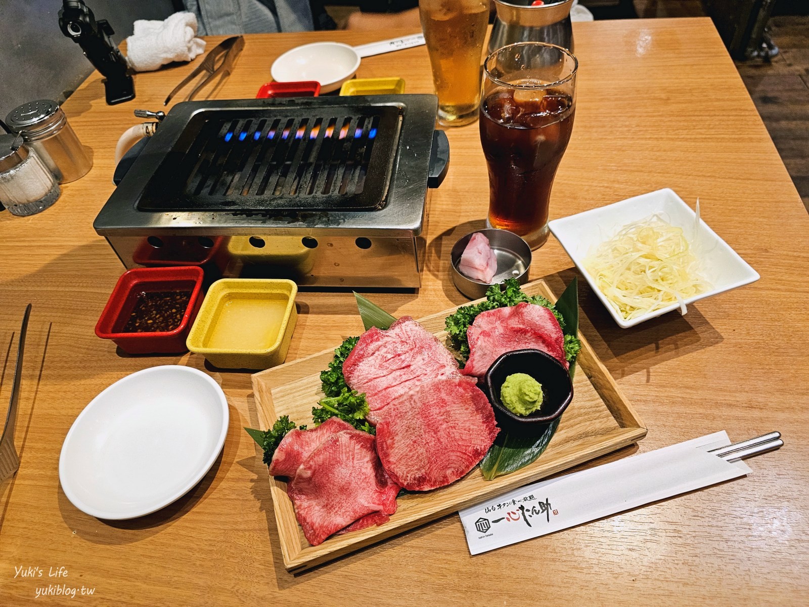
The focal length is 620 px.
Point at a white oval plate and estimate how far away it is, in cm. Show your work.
Location: (143, 443)
Opposite edges: (67, 497), (218, 386)
Size in the image = sqrt((218 - 67)^2 + (497 - 386)^2) = 187 px
Physical size: about 12.5 cm
Depth = focal length * physical size / size in the image = 620 * 12.5 / 187 = 41.4 cm
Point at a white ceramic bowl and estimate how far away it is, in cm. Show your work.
Location: (637, 210)
Opposite edges: (550, 222), (757, 273)
Size in the image = sqrt((757 - 550)^2 + (273 - 222)^2) = 213 px
Physical size: about 15.9 cm
Depth = focal length * physical size / size in the image = 620 * 15.9 / 213 = 46.3 cm
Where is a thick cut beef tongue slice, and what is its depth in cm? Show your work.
Location: (435, 432)
Opposite edges: (384, 465), (487, 400)
Size in the image = sqrt((487 - 384)^2 + (465 - 400)^2) = 122 px
Physical size: about 7.4 cm
Depth = focal length * physical size / size in the image = 620 * 7.4 / 122 = 37.6 cm
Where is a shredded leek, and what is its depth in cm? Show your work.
Location: (645, 269)
Opposite edges: (584, 265), (701, 269)
Size in the image = sqrt((701 - 584)^2 + (269 - 265)^2) = 117 px
Physical size: about 8.2 cm
Depth = focal length * physical size / size in the image = 620 * 8.2 / 117 = 43.5 cm
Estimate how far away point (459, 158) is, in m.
0.61
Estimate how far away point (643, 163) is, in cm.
57.2
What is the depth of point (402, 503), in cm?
36.6
